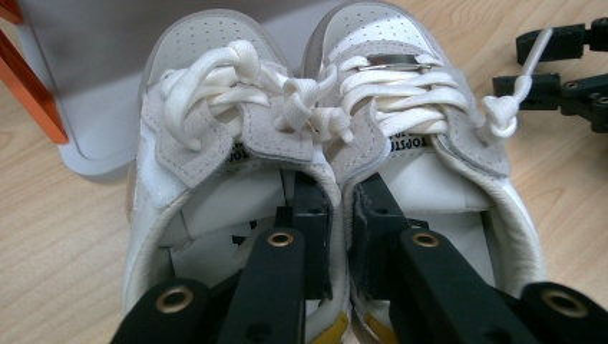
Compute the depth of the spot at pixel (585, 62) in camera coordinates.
25.7 cm
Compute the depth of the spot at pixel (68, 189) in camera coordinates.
18.6 cm
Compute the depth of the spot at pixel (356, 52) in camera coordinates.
11.1 cm
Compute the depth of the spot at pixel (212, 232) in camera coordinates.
9.7 cm
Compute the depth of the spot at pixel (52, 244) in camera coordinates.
17.3 cm
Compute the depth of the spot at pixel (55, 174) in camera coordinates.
18.9 cm
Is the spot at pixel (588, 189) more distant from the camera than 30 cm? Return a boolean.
false
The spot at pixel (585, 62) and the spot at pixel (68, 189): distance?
39.6 cm
